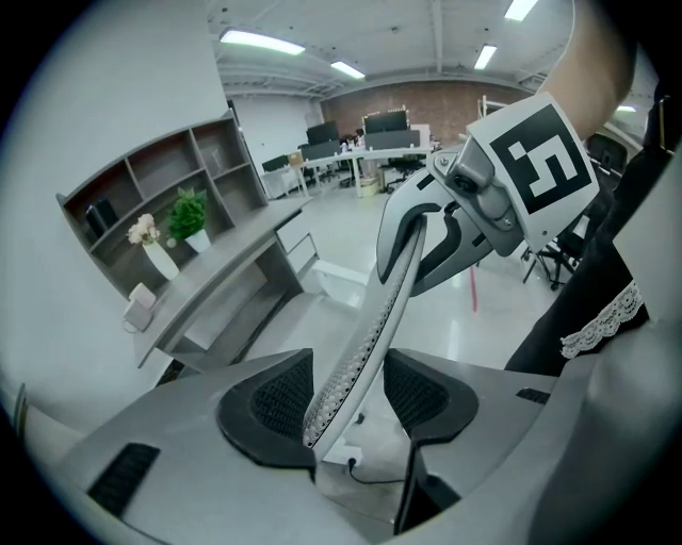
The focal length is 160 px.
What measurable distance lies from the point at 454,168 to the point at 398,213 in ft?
0.19

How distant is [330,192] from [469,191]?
143.31 inches

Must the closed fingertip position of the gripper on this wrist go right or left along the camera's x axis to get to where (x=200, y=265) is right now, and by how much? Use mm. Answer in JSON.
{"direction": "left", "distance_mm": 577}

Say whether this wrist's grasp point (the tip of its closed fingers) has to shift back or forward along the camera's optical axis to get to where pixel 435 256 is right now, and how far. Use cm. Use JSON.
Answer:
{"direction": "forward", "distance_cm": 3.5}

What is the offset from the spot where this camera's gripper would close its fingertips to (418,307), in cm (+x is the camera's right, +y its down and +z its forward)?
(48.0, 17.4, 88.4)

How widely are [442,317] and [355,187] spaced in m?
3.16

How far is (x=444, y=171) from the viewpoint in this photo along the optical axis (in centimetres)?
9.7

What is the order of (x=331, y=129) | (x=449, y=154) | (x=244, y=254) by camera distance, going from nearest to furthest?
(x=449, y=154) < (x=244, y=254) < (x=331, y=129)

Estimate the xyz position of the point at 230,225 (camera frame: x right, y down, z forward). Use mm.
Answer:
(-609, -257, 744)

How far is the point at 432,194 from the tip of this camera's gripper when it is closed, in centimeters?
13.4

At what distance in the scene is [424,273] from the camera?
0.474ft

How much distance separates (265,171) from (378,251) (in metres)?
4.07

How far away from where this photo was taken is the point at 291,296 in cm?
100.2

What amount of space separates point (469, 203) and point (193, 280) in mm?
726

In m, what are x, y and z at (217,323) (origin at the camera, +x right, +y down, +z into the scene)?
(-0.729, 0.292, 0.771)

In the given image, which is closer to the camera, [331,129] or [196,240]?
[196,240]

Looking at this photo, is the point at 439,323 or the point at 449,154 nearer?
the point at 449,154

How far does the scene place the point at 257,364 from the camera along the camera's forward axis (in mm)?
60

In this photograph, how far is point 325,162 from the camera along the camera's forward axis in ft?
8.15

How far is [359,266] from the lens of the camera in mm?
1430

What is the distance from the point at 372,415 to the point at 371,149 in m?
2.90

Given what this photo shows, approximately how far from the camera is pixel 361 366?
0.08m

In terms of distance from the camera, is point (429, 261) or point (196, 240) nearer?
point (429, 261)

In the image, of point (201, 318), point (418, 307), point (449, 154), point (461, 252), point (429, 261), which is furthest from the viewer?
point (418, 307)

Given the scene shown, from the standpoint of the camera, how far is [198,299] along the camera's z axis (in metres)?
0.42

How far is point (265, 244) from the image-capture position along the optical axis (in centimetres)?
64.4

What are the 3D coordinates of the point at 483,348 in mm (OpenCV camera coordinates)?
(782, 428, 688)
